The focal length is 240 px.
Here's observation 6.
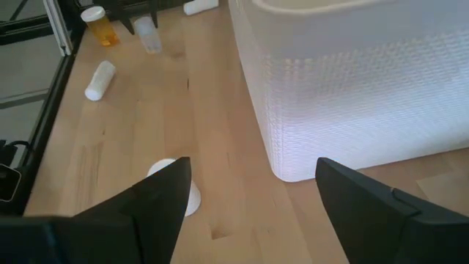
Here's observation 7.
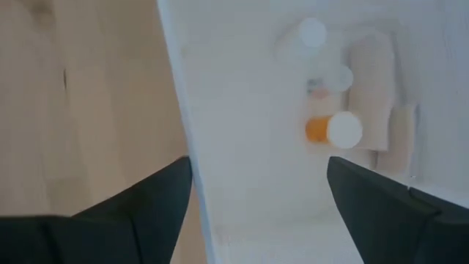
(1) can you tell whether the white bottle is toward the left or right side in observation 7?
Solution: Right.
